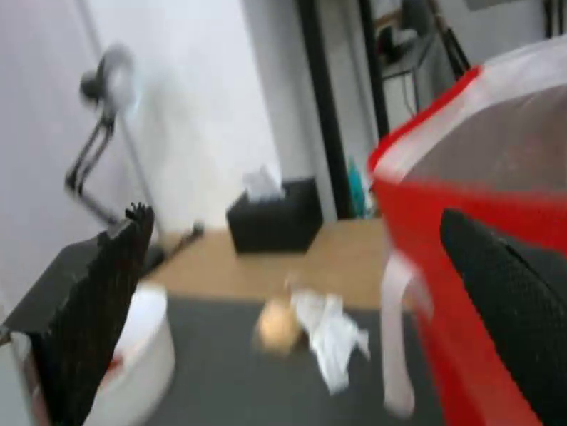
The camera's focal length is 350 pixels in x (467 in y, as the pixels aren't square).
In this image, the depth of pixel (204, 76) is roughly 903 mm.
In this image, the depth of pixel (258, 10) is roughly 836 mm.
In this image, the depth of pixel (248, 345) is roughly 620 mm.
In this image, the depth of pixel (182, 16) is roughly 865 mm.
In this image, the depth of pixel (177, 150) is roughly 1040 mm.
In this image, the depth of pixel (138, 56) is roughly 972 mm.
